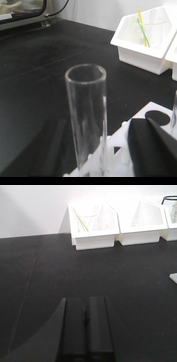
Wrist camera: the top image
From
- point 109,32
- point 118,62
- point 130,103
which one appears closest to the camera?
point 130,103

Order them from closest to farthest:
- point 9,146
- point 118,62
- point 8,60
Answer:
point 9,146
point 118,62
point 8,60

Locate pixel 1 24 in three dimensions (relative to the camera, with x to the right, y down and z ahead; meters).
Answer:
(-0.359, -0.264, 0.777)

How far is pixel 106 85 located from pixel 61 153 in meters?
0.36

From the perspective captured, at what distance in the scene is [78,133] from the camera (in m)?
0.11

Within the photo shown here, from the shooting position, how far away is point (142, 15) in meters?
0.50

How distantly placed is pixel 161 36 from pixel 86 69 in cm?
45.5

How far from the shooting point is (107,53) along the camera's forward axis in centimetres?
63.0

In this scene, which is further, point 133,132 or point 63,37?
point 63,37

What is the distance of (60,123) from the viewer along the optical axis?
10.3 centimetres

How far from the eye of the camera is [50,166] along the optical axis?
74 mm

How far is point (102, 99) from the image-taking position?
0.10m

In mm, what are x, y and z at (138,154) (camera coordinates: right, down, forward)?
(23, 31, 85)

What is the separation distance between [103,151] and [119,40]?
1.293 ft

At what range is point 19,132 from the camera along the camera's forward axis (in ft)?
1.09

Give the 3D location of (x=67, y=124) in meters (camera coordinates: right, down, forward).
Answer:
(-0.034, 0.061, 0.313)

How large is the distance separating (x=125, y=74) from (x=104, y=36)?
1.115ft

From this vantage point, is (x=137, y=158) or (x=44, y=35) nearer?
(x=137, y=158)

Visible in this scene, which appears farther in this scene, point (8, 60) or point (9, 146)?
point (8, 60)

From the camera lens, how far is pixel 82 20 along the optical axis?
929 millimetres

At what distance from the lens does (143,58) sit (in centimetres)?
44.0

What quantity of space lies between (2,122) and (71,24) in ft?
2.54

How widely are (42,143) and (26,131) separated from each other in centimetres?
26.8
